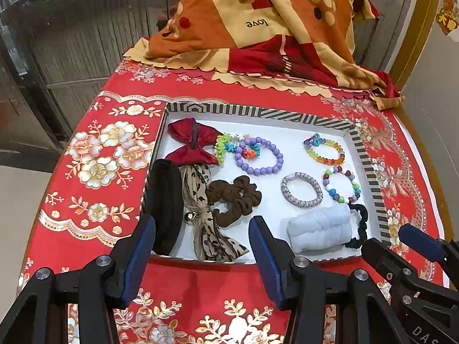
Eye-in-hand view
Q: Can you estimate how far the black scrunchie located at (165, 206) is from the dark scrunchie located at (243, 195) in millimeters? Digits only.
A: 97
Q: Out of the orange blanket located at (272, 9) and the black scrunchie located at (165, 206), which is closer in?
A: black scrunchie
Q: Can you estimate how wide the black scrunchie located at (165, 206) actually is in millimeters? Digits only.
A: 41
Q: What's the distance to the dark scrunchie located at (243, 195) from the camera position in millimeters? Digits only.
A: 260
